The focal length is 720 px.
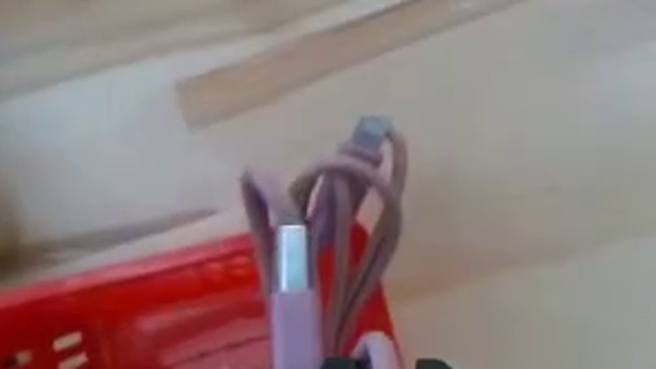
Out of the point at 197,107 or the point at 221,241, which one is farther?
the point at 197,107

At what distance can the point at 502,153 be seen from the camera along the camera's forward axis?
233 mm

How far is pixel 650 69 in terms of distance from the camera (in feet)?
0.747

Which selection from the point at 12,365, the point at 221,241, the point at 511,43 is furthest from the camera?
the point at 511,43

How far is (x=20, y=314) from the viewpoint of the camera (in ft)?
0.657

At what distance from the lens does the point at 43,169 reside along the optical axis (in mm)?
248

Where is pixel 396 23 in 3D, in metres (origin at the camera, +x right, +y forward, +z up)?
(0.022, 0.234, 0.050)

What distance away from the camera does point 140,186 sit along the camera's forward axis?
24.6 cm

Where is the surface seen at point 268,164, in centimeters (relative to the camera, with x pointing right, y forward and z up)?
(-2.0, 24.1, 0.6)

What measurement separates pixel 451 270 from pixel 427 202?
0.024m

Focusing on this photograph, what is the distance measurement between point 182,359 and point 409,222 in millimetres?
91

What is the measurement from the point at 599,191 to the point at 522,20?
5.9cm

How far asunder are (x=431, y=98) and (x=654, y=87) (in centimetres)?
6.9

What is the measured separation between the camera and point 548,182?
0.762 feet

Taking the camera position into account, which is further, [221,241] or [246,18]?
[246,18]

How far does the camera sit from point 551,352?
235 mm

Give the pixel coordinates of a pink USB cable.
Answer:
(325, 272)

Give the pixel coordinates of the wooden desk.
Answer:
(604, 151)

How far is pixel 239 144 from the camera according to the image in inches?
9.50
